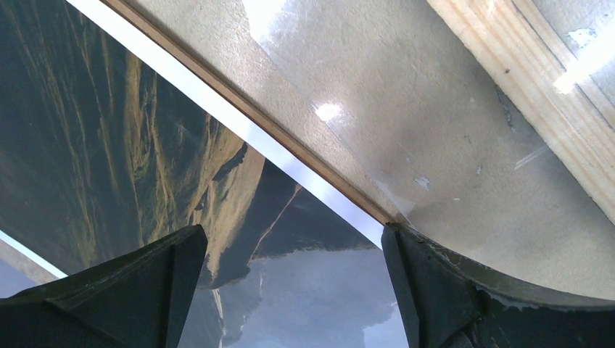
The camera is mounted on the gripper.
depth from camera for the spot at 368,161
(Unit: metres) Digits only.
0.139
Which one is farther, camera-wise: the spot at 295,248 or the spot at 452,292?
spot at 295,248
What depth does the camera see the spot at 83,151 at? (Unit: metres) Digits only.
0.198
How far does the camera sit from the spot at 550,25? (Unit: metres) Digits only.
0.096
